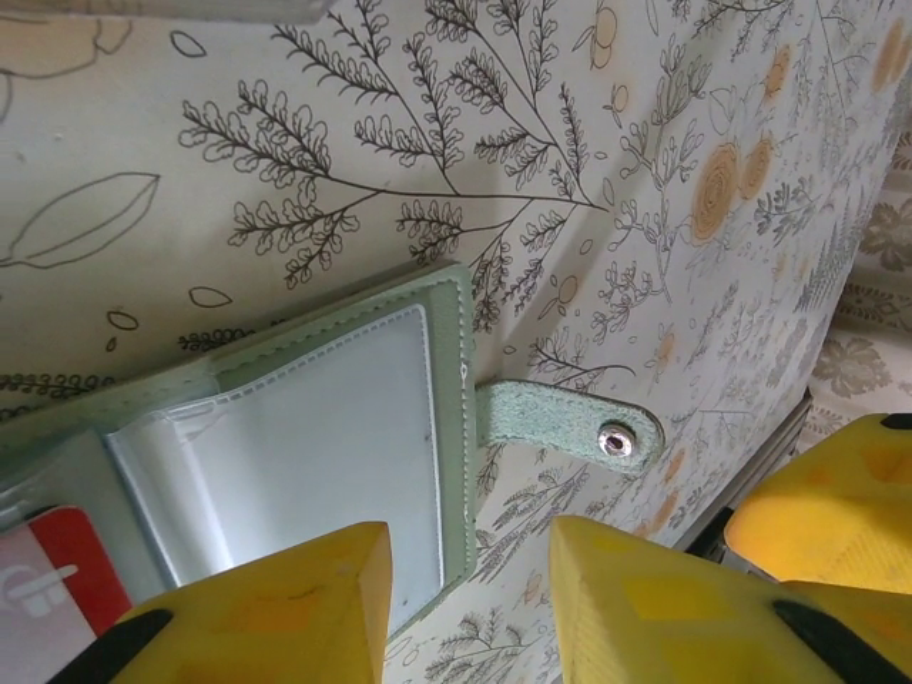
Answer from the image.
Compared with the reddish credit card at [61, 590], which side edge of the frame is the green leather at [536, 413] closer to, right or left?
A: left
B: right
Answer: B
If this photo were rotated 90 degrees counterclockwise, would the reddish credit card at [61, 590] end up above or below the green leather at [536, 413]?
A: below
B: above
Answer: A
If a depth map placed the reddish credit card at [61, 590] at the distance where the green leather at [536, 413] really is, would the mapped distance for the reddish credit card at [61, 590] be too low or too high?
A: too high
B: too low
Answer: A
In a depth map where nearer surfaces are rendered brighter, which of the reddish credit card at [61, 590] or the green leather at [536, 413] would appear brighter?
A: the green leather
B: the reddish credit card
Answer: B
